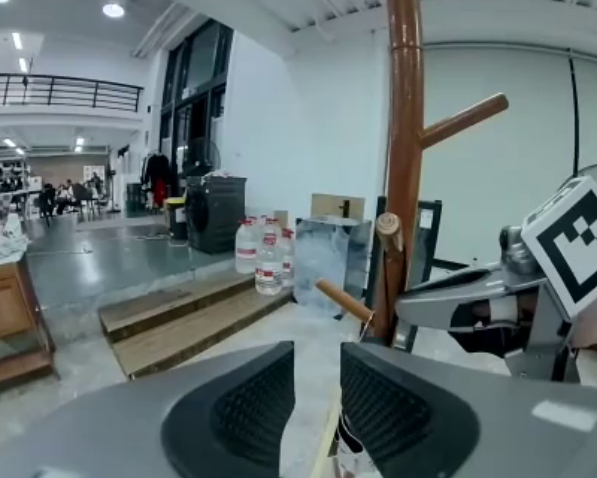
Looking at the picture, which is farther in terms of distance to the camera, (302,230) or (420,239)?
(302,230)

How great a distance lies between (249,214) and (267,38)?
2077 mm

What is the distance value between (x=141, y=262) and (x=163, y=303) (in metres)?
0.841

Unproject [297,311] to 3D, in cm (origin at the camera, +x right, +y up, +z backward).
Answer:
(-1.1, -63.0, -190.8)

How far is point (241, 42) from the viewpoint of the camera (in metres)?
2.639

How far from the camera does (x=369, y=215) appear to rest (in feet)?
6.525

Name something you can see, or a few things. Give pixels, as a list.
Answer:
- umbrella [323,459]

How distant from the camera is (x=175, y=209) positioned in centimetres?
279.0

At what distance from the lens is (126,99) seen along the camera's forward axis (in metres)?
4.630

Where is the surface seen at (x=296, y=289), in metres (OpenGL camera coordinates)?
(-0.023, -0.449, -1.995)

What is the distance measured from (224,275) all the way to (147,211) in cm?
410.6

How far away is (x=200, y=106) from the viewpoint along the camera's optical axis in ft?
12.620

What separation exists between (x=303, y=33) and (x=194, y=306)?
2902 millimetres

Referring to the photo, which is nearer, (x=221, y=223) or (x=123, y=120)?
(x=221, y=223)

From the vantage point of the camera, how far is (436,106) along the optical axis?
1.616 meters

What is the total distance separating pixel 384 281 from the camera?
230mm

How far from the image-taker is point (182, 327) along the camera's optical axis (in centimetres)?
142.3

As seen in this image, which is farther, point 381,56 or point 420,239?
point 381,56
